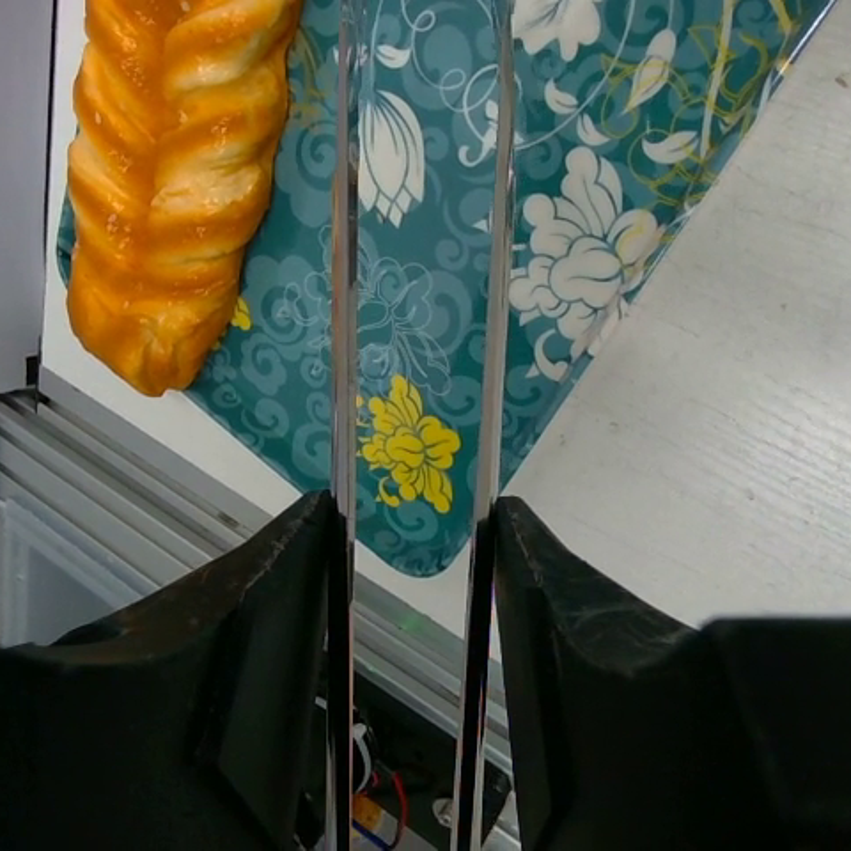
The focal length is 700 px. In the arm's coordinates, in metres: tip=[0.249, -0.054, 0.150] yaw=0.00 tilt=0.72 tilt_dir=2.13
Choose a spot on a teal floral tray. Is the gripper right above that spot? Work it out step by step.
Teal floral tray: pixel (642, 93)
Going straight down, the gripper lands at: (577, 382)
Error right in the picture ≈ 0.019 m
Error up in the picture ≈ 0.100 m
Picture right, in the arm's axes = (cos(yaw), sin(yaw)) = (cos(0.00), sin(0.00)) = (1.000, 0.000)
Picture up, in the arm's axes = (-sin(yaw), cos(yaw)) = (0.000, 1.000)
Move = error right * picture right + error up * picture up = 0.019 * (1.000, 0.000) + 0.100 * (0.000, 1.000) = (0.019, 0.100) m
Goal = tip + move = (0.249, -0.054) + (0.019, 0.100) = (0.268, 0.046) m
Distance to move = sqrt(0.019^2 + 0.100^2) = 0.102 m
Lined up (within 0.02 m)? 0.102 >= 0.02, so no
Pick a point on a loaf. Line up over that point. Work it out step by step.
Loaf: pixel (181, 96)
Going straight down, the gripper lands at: (577, 382)
Error right in the picture ≈ -0.156 m
Error up in the picture ≈ 0.108 m
Picture right, in the arm's axes = (cos(yaw), sin(yaw)) = (cos(0.00), sin(0.00)) = (1.000, 0.000)
Picture up, in the arm's axes = (-sin(yaw), cos(yaw)) = (0.000, 1.000)
Move = error right * picture right + error up * picture up = -0.156 * (1.000, 0.000) + 0.108 * (0.000, 1.000) = (-0.156, 0.108) m
Goal = tip + move = (0.249, -0.054) + (-0.156, 0.108) = (0.093, 0.054) m
Distance to move = sqrt((-0.156)^2 + 0.108^2) = 0.190 m
Lined up before the move (within 0.02 m)? 0.190 >= 0.02, so no
